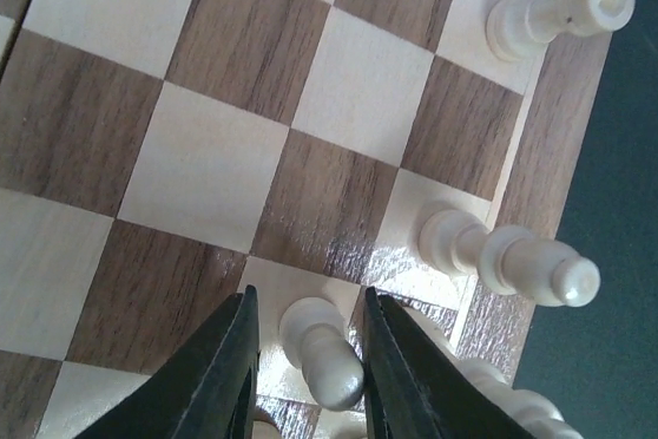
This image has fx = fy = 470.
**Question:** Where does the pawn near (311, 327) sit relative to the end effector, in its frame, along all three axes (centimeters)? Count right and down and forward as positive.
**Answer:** +0.0, +0.6, +0.3

